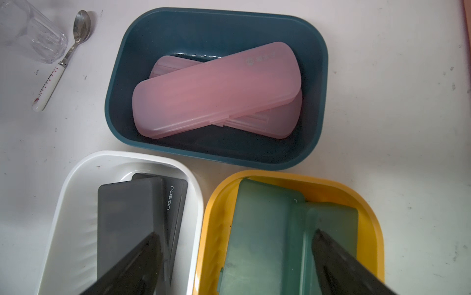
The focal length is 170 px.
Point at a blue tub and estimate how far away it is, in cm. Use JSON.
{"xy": [202, 35], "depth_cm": 24.1}
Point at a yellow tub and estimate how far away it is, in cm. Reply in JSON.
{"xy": [319, 189], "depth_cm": 16.8}
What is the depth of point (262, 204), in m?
0.166
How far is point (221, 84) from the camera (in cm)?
21.0
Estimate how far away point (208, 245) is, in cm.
16.2
